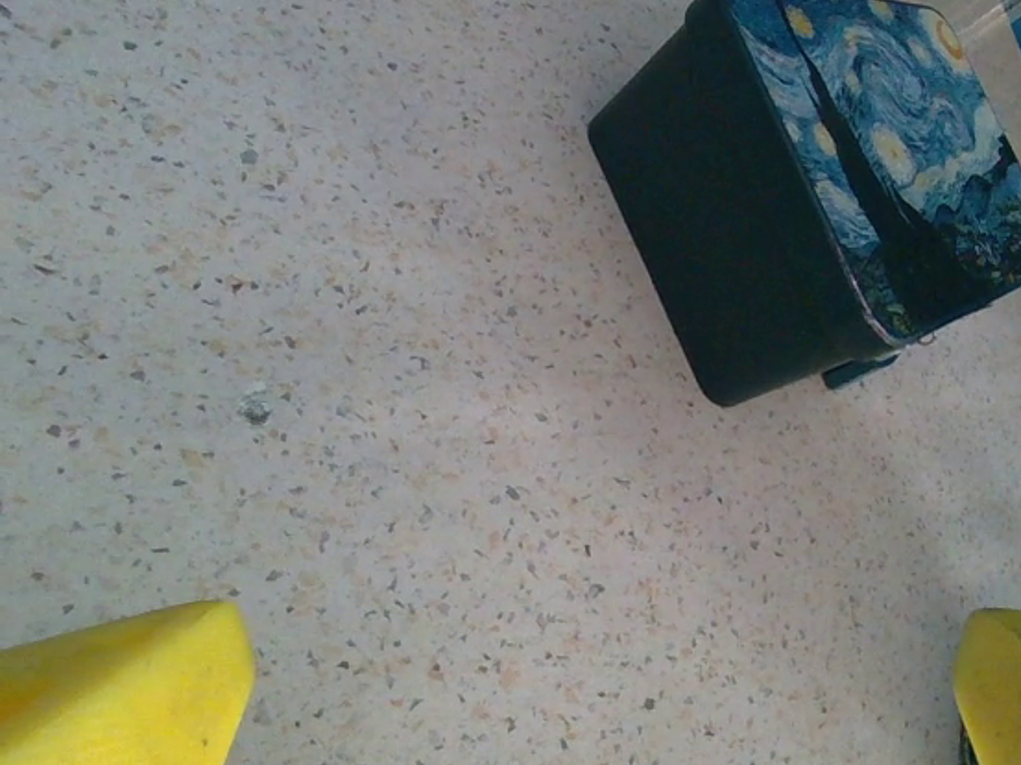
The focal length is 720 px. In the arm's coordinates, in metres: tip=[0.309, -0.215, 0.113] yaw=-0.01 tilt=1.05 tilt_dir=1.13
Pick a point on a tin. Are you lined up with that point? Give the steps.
Tin: at (829, 176)
Spot straight below the gripper: (352, 670)
Error right in the picture ≈ 0.101 m
Error up in the picture ≈ 0.141 m
Picture right, in the arm's axes = (cos(yaw), sin(yaw)) = (cos(-0.01), sin(-0.01)) = (1.000, -0.010)
Picture up, in the arm's axes = (-sin(yaw), cos(yaw)) = (0.010, 1.000)
Move = error right * picture right + error up * picture up = 0.101 * (1.000, -0.010) + 0.141 * (0.010, 1.000) = (0.102, 0.140) m
Target = tip + move = (0.309, -0.215) + (0.102, 0.140) = (0.411, -0.075) m
Distance to move = sqrt(0.102^2 + 0.140^2) = 0.173 m
Lined up (within 0.02 m)? 0.173 >= 0.02, so no
